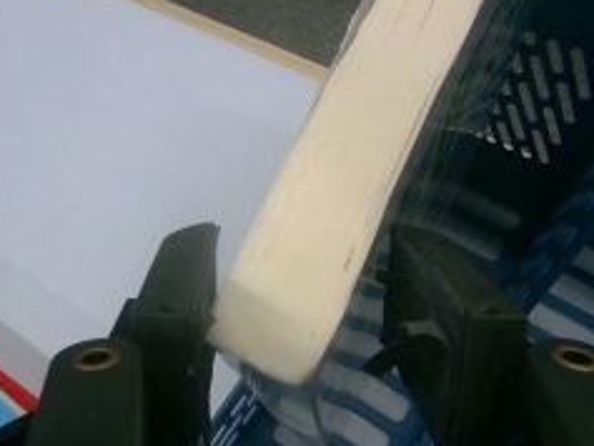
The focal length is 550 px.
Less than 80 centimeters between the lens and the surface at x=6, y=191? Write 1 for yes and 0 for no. 1
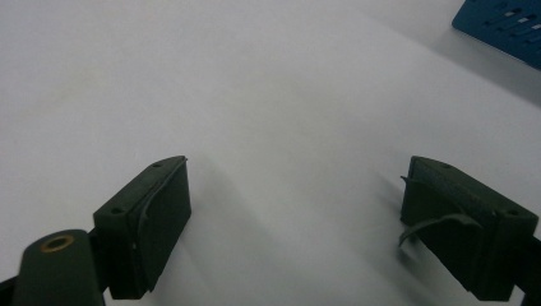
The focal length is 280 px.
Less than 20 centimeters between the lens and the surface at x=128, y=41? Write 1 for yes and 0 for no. 1
